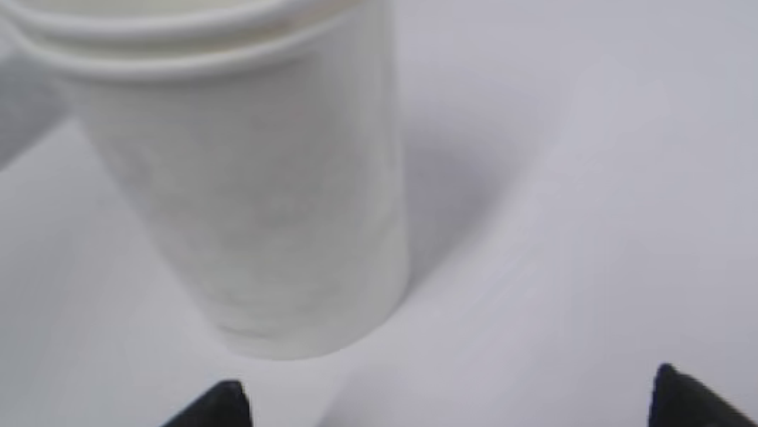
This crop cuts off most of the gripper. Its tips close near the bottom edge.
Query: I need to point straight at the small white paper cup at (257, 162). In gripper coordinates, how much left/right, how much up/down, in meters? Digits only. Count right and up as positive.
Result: (-0.03, 0.04)
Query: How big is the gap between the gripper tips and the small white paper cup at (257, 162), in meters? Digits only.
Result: 0.05
